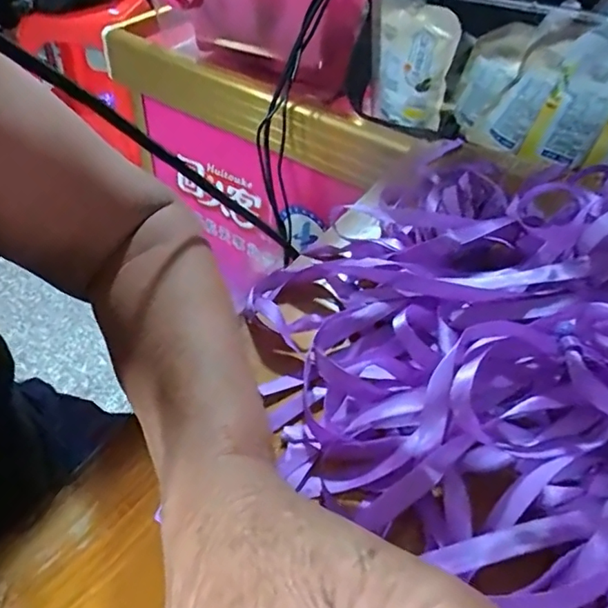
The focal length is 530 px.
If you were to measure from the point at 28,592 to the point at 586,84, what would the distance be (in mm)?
505

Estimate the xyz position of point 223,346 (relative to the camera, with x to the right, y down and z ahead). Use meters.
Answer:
(-0.034, 0.018, 0.221)

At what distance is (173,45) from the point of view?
66.9 cm

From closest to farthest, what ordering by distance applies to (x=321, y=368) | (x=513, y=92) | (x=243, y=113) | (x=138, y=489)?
1. (x=138, y=489)
2. (x=321, y=368)
3. (x=513, y=92)
4. (x=243, y=113)

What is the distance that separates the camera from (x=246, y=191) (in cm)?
69.7

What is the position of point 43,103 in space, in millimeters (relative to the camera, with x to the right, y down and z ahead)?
(-122, -94, 236)

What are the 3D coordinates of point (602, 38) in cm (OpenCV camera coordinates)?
(22.8, -20.5, 42.9)

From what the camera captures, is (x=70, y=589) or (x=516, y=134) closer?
(x=70, y=589)

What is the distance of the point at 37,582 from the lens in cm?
20.8

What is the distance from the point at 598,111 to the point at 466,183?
17.5 cm

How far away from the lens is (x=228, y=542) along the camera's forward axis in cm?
12.4

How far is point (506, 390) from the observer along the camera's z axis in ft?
0.801

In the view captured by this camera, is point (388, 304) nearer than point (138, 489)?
No

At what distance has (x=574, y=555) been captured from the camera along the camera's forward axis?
0.695ft

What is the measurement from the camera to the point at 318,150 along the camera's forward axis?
1.859ft

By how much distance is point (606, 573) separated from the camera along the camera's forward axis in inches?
8.13

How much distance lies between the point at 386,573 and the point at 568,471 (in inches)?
5.81

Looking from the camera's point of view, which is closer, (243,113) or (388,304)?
(388,304)

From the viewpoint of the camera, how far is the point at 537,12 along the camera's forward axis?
0.430m

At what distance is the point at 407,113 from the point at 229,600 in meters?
0.501

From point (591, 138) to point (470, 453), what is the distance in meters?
0.353

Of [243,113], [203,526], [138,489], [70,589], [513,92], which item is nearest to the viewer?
[203,526]

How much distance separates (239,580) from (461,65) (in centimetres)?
49.0
